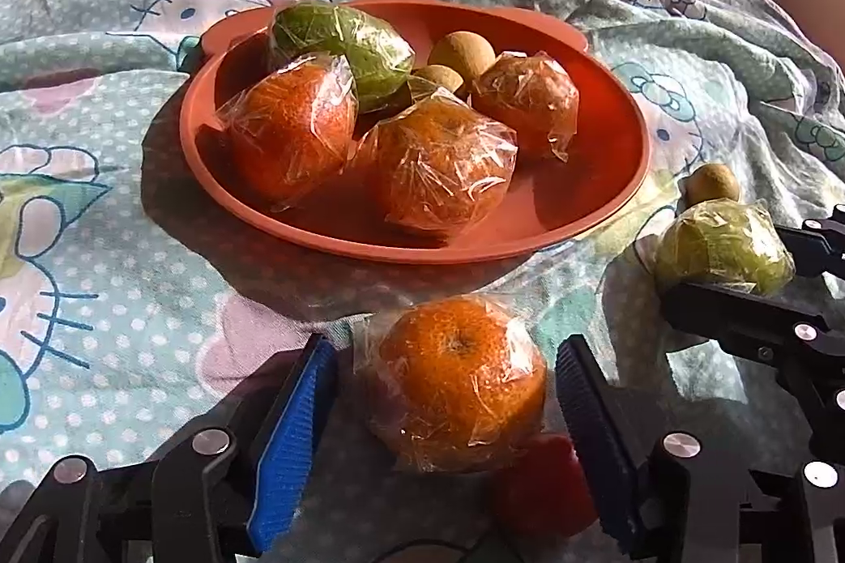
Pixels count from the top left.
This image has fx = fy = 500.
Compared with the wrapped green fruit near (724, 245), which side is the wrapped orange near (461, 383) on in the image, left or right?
left
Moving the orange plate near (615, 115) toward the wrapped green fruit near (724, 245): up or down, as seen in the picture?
down
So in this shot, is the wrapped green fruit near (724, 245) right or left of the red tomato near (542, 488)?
right
